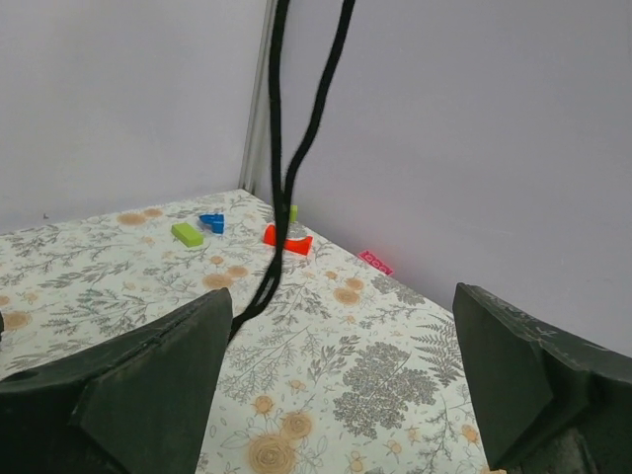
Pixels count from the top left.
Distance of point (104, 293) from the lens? 20.4 in
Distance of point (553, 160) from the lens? 20.8 in
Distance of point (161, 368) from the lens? 3.8 in
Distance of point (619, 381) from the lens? 2.3 in
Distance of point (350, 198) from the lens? 29.4 in
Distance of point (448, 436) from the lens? 16.9 in
